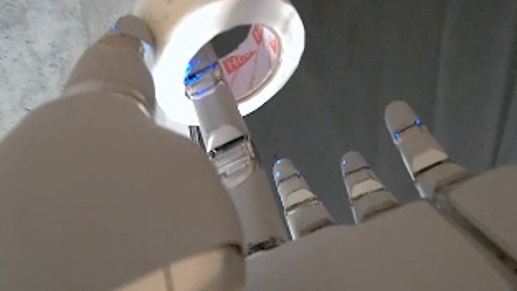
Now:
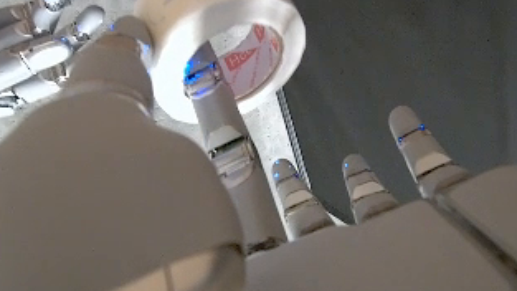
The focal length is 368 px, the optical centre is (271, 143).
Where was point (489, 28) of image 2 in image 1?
[370, 93]
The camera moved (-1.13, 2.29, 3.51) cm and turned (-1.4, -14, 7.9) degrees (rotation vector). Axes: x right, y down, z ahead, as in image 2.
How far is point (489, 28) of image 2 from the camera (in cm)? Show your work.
In image 1: (370, 93)
Lens distortion: small, but non-square pixels can throw off triangulation
Depth ≈ 48.2 cm
